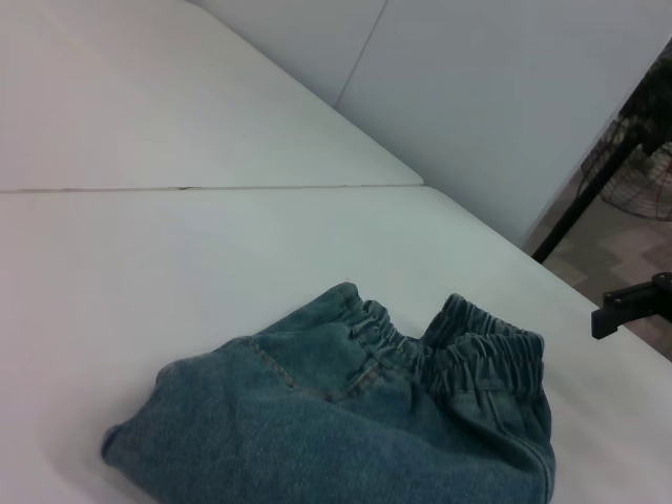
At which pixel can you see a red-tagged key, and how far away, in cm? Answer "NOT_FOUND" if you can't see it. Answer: NOT_FOUND
